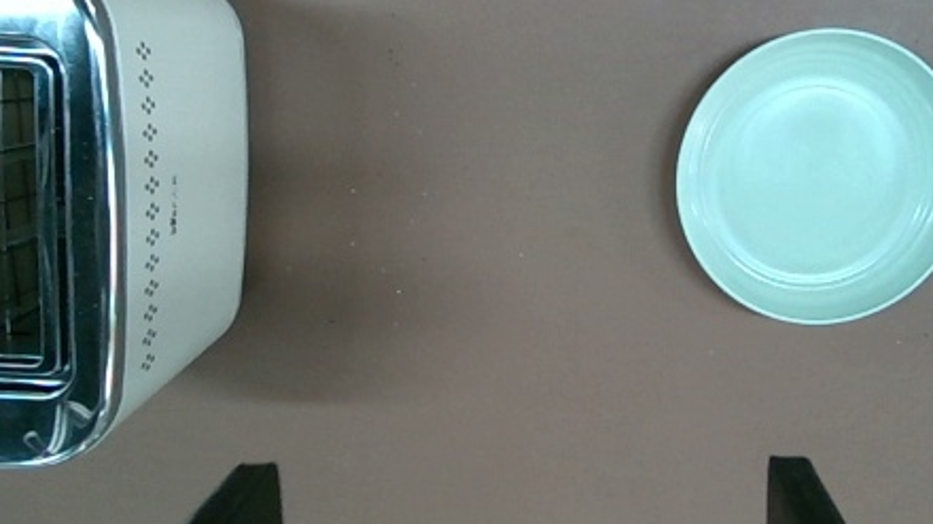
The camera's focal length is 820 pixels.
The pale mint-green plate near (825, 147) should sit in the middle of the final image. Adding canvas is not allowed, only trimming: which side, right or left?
Left.
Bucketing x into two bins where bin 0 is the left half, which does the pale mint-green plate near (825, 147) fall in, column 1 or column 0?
Column 1.
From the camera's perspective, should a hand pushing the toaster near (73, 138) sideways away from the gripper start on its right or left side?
Right.
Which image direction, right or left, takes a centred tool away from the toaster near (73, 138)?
Right.
